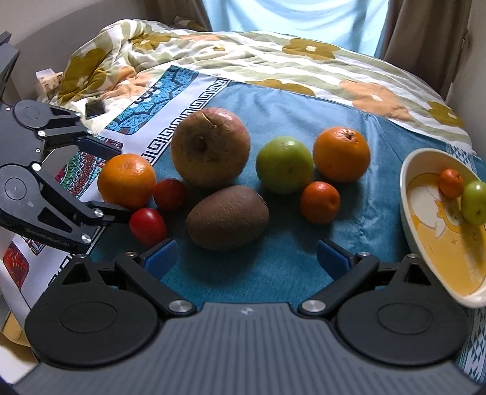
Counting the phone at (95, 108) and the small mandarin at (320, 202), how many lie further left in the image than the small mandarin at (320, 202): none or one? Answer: one
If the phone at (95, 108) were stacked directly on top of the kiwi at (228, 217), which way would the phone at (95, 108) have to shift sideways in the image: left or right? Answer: right
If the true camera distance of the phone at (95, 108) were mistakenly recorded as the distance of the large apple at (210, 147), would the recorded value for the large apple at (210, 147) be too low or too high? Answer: too high
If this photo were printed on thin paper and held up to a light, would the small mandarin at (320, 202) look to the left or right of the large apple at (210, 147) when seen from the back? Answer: left
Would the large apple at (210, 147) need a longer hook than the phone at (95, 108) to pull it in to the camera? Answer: no
